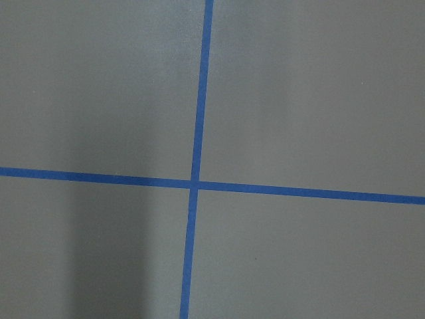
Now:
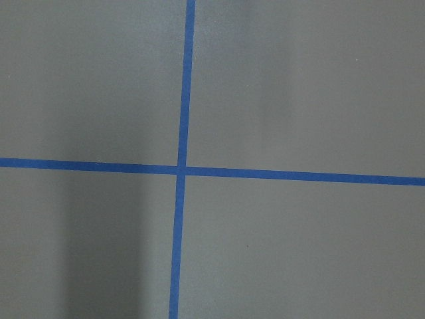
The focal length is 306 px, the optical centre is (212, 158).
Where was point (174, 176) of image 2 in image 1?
[188, 190]
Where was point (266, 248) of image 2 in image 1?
[273, 260]
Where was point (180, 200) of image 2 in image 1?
[193, 213]
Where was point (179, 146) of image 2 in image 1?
[193, 161]
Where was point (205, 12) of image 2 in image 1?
[220, 36]
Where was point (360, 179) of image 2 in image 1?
[363, 197]
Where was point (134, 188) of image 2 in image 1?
[149, 201]
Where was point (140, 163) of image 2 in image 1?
[155, 176]
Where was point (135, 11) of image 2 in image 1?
[154, 33]
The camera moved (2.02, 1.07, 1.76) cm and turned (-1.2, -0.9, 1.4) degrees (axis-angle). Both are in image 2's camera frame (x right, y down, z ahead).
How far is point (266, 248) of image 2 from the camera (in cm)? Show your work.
Match in image 1: (273, 260)
Lens distortion: small
Without the rotation = (273, 260) rotated by (1.2, 0.9, -1.4) degrees = (280, 252)
Shift in x = 280 - 266 = 14 px
Pixels from centre = 280 - 212 = 68 px
Depth = (focal length * move right - pixels from centre * move ahead) / shift = (306 * 2.02 - 68 * 1.76) / 14 = (618.12 - 119.68) / 14 = 498.44 / 14 = 35.6 cm
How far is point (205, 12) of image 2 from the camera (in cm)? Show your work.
Match in image 1: (220, 36)
Lens distortion: small
Without the rotation = (220, 36) rotated by (1.2, 0.9, -1.4) degrees = (222, 28)
Shift in x = 222 - 205 = 17 px
Pixels from centre = 222 - 212 = 10 px
Depth = (focal length * move right - pixels from centre * move ahead) / shift = (306 * 2.02 - 10 * 1.76) / 17 = (618.12 - 17.6) / 17 = 600.52 / 17 = 35.3 cm
